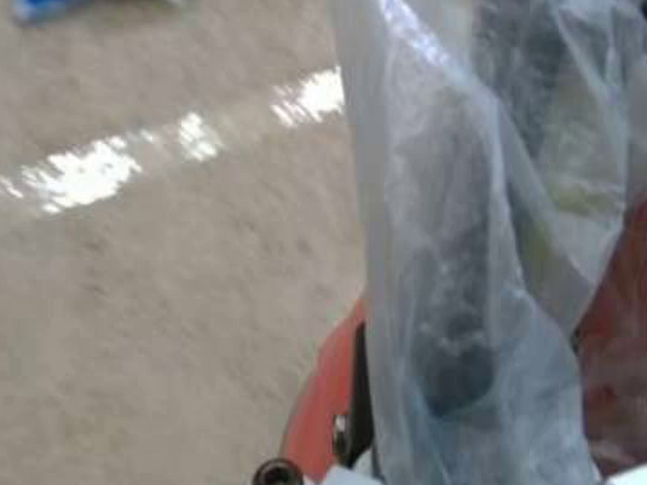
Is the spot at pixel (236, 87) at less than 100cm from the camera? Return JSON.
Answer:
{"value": true}
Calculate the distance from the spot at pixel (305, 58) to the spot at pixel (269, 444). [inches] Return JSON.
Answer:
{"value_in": 14.1}
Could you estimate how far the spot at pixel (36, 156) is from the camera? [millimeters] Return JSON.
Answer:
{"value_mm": 573}
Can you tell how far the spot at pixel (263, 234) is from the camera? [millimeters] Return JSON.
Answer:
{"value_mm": 594}
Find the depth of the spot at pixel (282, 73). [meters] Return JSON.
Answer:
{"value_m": 0.694}
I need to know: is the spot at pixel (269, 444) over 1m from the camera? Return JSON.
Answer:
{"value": false}
